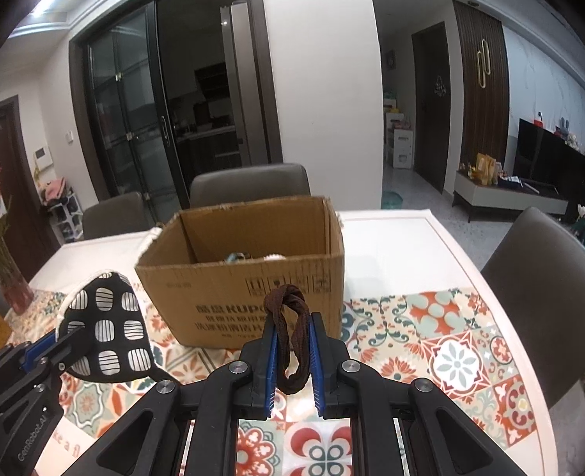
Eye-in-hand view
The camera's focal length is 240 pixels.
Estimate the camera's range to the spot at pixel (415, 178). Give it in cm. 288.4 centimetres
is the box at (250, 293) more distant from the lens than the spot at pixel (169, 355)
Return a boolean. false
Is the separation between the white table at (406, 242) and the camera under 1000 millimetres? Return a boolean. true
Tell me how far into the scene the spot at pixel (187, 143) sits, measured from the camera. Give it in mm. 3101 millimetres
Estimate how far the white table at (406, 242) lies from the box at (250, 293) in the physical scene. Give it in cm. 37.8 centimetres
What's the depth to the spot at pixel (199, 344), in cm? 29.7 centimetres
